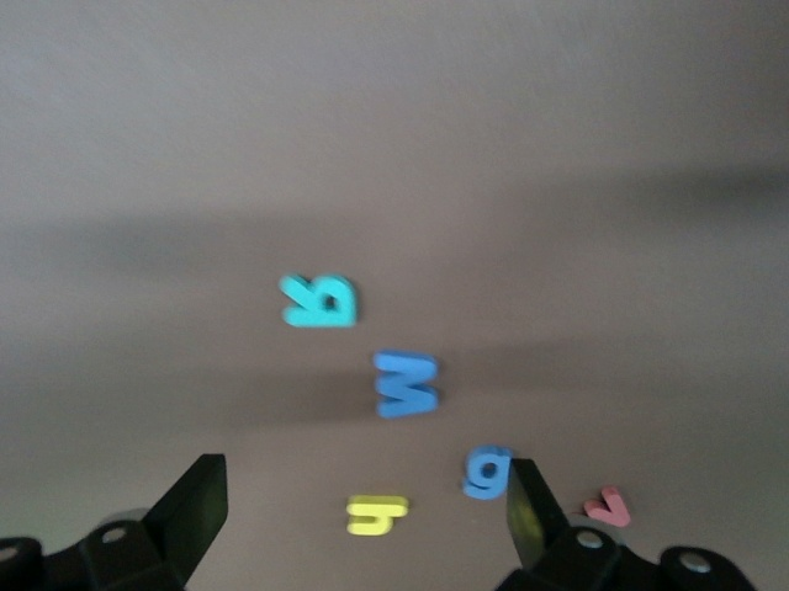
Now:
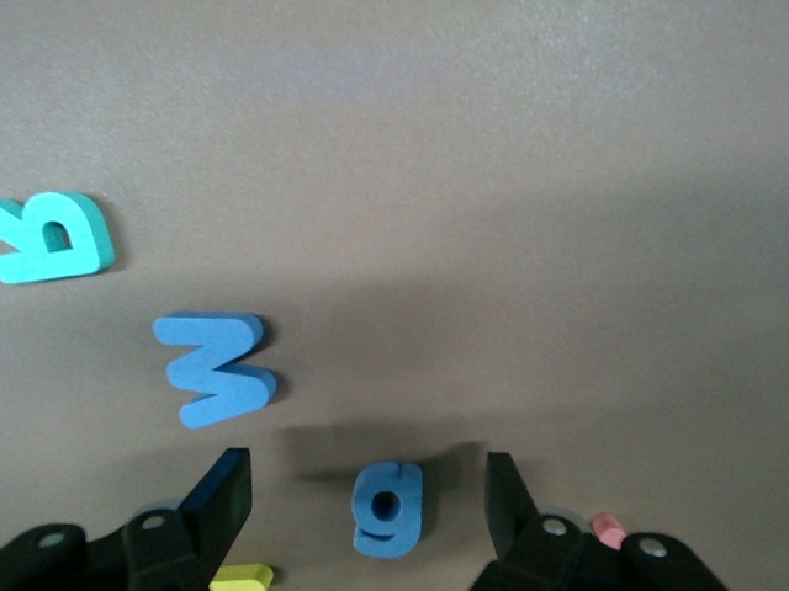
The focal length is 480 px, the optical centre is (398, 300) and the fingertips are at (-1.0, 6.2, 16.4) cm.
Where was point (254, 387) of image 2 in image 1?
[427, 398]
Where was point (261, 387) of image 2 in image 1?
[431, 398]
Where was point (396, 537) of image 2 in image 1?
[491, 488]
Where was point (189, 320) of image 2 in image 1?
[398, 358]
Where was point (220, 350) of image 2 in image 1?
[412, 377]
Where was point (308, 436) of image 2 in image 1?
[450, 426]
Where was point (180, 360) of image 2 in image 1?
[389, 379]
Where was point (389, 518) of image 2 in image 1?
[489, 477]
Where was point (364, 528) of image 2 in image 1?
[472, 481]
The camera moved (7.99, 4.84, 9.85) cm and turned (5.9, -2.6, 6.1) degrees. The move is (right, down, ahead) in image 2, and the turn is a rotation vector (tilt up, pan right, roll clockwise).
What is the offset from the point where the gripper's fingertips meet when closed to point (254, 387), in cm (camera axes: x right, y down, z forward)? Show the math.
Match in image 1: (427, 398)
Lens distortion: small
With the camera's turn undone = (427, 398) rotated by (-5.9, 2.6, -6.1) degrees = (463, 446)
Parallax in x = 463 - 254 = 209 px
Pixels from centre = 463 - 398 = 65 px
Depth = (focal length * move right - pixels from centre * move ahead) / parallax = (480 * 7.99 - 65 * 9.85) / 209 = (3835.2 - 640.25) / 209 = 3194.95 / 209 = 15.3 cm
Right of the camera = (x - centre x) * depth / focal length = (254 - 398) * 15.3 / 480 = -4.6 cm
Down from the camera = (y - centre y) * depth / focal length = (387 - 300) * 15.3 / 480 = 2.8 cm
From the fingertips = (right, down, depth) - fingertips = (-4.6, 2.8, 15.3) - (-1.0, 6.2, 16.4) = (-3.6, -3.4, -1.1) cm
Between the fingers? no
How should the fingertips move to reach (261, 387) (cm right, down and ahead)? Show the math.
Match in image 1: (431, 398)
Lens distortion: small
With the camera's turn undone = (431, 398) rotated by (-5.9, 2.6, -6.1) degrees = (467, 446)
Parallax in x = 467 - 261 = 206 px
Pixels from centre = 467 - 398 = 69 px
Depth = (focal length * move right - pixels from centre * move ahead) / parallax = (480 * 7.99 - 69 * 9.85) / 206 = (3835.2 - 679.65) / 206 = 3155.55 / 206 = 15.3 cm
Right of the camera = (x - centre x) * depth / focal length = (261 - 398) * 15.3 / 480 = -4.4 cm
Down from the camera = (y - centre y) * depth / focal length = (387 - 300) * 15.3 / 480 = 2.8 cm
From the fingertips = (right, down, depth) - fingertips = (-4.4, 2.8, 15.3) - (-1.0, 6.2, 16.4) = (-3.4, -3.4, -1.1) cm
Between the fingers? no
